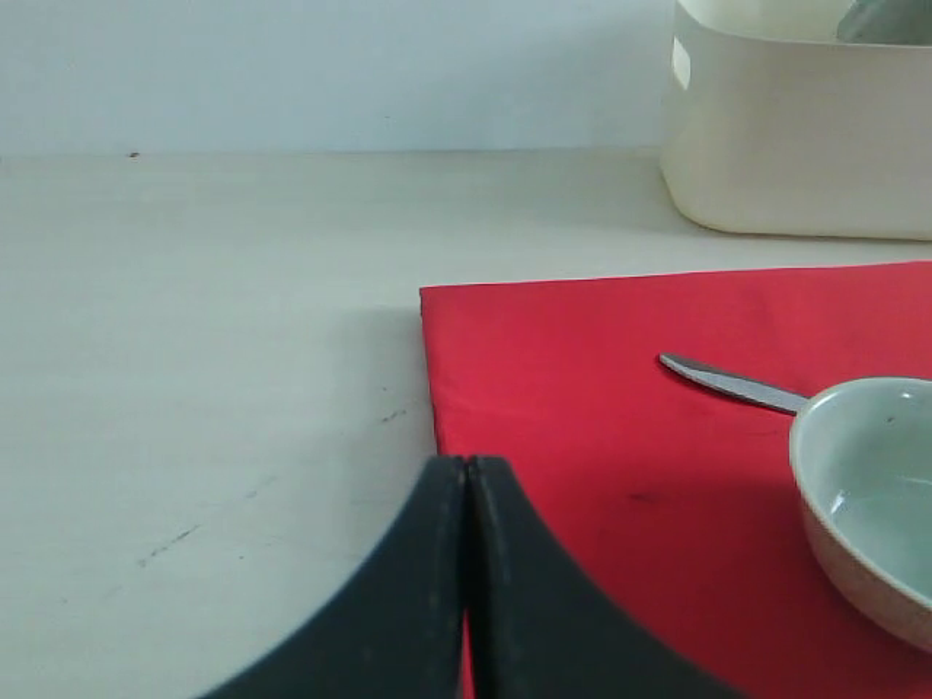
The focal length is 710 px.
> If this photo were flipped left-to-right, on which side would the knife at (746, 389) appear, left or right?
left
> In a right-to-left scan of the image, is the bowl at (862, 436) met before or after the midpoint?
before
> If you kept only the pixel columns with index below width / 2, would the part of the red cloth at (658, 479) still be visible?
no
